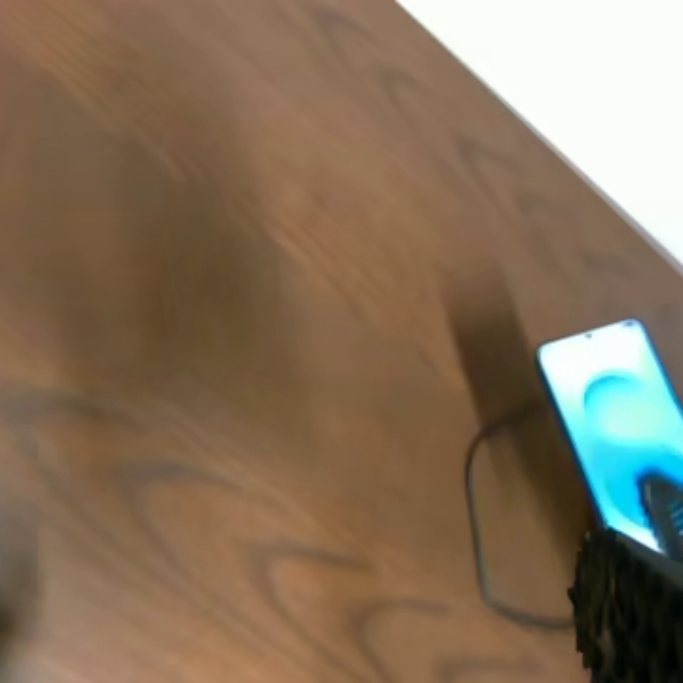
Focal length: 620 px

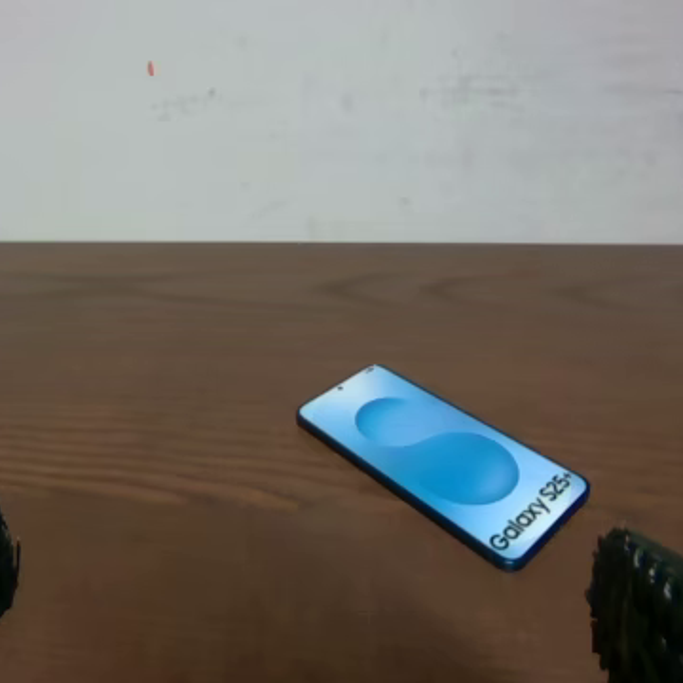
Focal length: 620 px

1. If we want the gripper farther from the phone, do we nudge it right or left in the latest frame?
Left.
